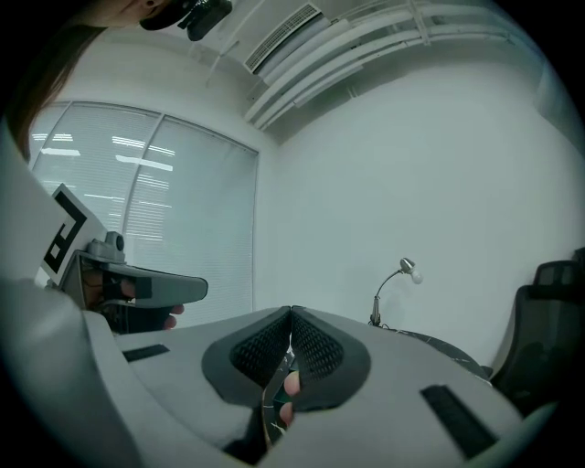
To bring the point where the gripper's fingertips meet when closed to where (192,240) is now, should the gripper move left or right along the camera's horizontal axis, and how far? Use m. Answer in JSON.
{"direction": "left", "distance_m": 0.790}

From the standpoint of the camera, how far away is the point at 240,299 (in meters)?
1.19

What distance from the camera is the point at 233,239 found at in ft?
3.97

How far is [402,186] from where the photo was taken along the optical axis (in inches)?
29.65

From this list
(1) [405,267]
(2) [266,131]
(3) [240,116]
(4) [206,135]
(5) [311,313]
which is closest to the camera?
(5) [311,313]

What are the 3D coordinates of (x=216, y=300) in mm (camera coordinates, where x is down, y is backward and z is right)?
(554, -1027, -656)

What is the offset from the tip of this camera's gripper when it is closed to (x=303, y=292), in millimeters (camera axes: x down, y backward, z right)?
(470, -1111, 102)

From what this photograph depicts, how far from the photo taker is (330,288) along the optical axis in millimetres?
1043

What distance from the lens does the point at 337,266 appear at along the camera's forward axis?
1028 mm

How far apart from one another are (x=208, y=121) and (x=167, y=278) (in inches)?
67.24

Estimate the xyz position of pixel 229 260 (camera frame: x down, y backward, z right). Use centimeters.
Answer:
(22.0, -116.5, -56.6)

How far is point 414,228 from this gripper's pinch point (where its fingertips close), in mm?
966

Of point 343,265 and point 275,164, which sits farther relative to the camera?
point 275,164

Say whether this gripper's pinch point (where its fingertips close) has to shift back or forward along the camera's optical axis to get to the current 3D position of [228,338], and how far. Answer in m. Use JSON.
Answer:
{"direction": "back", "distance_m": 0.050}

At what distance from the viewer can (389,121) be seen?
0.79 m

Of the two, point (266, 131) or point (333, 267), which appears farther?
point (266, 131)

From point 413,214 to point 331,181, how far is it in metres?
0.70

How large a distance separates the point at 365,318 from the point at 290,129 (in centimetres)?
231.2

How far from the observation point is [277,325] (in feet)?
0.28

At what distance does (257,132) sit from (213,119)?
56.4 centimetres

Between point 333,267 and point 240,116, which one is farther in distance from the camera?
point 240,116

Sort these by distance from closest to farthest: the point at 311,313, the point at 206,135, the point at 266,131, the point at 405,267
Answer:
the point at 311,313 < the point at 405,267 < the point at 206,135 < the point at 266,131

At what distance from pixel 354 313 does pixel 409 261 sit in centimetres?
60.5

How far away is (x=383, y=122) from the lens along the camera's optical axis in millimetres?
831

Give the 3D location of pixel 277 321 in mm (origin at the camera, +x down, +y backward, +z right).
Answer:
(61, -89, -11)

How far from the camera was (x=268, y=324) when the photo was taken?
7.8 cm

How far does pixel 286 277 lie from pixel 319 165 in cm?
116.5
